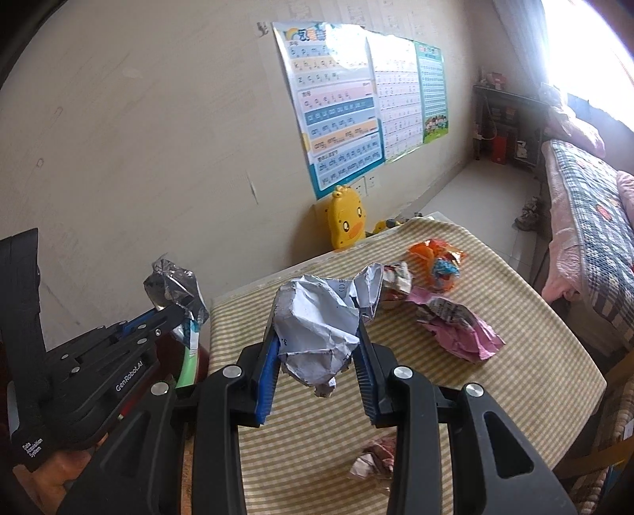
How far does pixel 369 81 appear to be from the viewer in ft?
2.221

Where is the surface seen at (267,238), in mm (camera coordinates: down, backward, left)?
(-84, -700, 147)

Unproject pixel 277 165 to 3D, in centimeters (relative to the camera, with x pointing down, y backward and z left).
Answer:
(-27.7, -62.0, 10.8)

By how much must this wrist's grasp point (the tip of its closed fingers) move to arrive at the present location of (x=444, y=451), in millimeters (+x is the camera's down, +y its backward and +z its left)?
(129, -21, -113)

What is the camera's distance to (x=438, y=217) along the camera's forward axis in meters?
0.495

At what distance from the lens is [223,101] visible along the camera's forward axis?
0.434 meters

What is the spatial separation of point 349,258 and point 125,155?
1.681ft

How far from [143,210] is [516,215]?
1.761 meters

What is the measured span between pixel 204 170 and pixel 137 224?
7.81 inches

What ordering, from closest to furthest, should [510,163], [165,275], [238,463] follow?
[238,463] → [165,275] → [510,163]

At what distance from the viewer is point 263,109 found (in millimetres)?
510

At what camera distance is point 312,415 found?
0.863ft

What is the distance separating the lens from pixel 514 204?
3.914 ft

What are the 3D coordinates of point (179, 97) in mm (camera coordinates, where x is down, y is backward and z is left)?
(-362, -363, 294)

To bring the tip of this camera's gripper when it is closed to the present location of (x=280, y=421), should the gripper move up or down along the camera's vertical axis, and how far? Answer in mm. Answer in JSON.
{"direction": "down", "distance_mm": 159}

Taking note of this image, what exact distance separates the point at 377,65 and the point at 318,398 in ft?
3.360

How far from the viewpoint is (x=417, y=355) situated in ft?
0.957

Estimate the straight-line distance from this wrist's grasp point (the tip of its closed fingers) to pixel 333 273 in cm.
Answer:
31.0

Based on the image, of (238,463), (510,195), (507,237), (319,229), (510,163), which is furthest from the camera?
(510,163)

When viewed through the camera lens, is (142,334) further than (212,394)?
Yes

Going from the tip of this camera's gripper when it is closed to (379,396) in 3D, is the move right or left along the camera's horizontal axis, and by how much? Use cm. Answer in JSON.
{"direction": "right", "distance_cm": 1.8}

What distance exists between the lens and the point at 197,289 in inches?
7.20

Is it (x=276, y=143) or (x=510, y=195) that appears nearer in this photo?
(x=276, y=143)

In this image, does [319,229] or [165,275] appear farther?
[319,229]

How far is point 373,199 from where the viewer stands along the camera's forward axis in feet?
3.192

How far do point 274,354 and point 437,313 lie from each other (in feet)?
0.880

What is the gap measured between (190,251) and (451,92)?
5.572 ft
